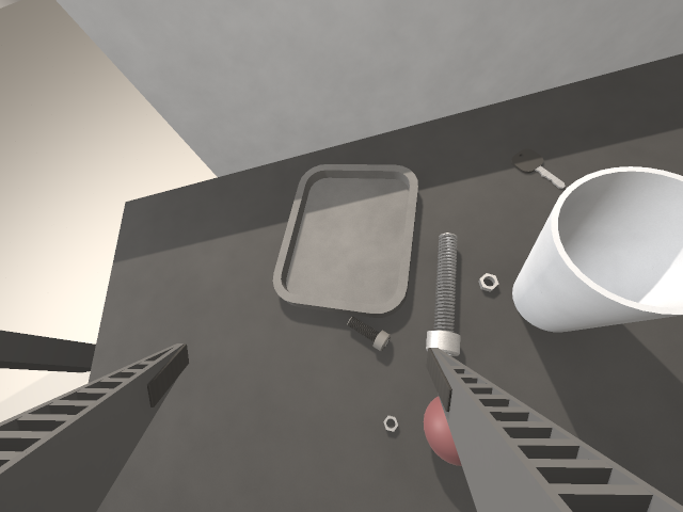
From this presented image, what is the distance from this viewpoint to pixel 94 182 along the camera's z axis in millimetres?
1847

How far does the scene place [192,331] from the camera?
30.0 cm

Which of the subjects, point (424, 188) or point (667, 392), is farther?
point (424, 188)

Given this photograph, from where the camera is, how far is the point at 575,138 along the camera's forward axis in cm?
29.7

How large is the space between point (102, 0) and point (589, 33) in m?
0.71

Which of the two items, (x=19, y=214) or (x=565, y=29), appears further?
(x=19, y=214)

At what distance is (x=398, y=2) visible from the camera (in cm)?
42.3

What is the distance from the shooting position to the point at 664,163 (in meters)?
0.27

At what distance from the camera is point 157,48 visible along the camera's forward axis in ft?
1.42

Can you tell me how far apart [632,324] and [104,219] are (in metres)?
2.15

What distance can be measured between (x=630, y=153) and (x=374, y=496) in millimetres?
364

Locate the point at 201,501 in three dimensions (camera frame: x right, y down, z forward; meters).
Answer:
(-0.110, 0.193, 0.239)

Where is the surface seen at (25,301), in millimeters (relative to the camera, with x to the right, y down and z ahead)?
(-1638, 235, 1580)

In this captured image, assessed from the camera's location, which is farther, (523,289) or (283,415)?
(283,415)

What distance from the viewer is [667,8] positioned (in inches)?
18.86

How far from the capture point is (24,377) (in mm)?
1395

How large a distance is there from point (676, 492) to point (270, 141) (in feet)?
2.17
